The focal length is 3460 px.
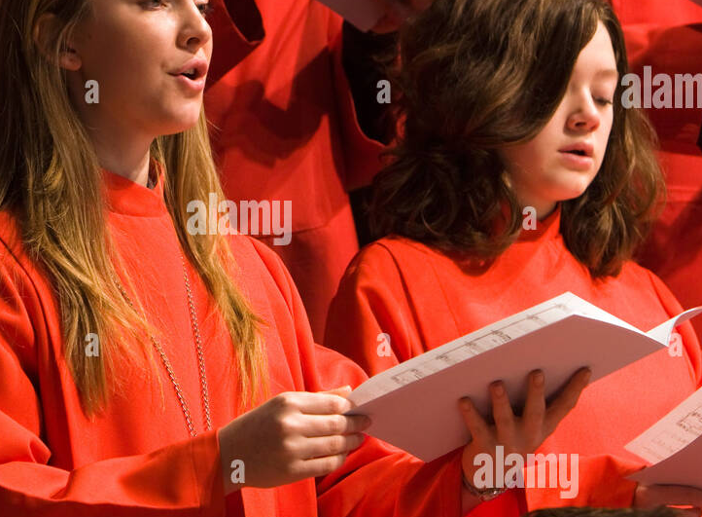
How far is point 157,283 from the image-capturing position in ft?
14.7

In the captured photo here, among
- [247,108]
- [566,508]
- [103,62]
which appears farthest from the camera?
[247,108]

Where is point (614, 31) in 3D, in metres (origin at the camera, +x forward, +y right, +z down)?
(5.39, 0.41, -0.35)

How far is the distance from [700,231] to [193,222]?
5.58 ft

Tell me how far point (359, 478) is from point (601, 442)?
52 cm

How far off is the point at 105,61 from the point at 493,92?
0.86 meters

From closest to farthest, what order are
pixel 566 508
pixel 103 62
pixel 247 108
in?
pixel 566 508 → pixel 103 62 → pixel 247 108

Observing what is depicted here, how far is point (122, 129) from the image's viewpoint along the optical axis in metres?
4.54

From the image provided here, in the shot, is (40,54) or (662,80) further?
(662,80)

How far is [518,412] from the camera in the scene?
4.18m

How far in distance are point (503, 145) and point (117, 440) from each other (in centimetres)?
116

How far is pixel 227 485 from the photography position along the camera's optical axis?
3.91m

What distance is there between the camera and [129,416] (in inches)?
167

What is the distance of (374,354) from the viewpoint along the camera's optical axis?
4917 mm

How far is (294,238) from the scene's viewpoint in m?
5.75

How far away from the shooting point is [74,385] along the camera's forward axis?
4171 mm

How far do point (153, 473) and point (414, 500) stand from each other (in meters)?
0.51

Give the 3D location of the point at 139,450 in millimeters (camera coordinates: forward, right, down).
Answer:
(4232, -259, 234)

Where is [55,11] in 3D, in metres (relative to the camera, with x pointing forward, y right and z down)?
(4.58, -0.39, -0.33)

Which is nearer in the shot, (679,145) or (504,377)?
(504,377)

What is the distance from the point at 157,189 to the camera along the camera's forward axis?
465 cm

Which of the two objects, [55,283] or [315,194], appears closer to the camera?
[55,283]

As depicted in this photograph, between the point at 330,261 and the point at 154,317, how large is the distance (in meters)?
1.41
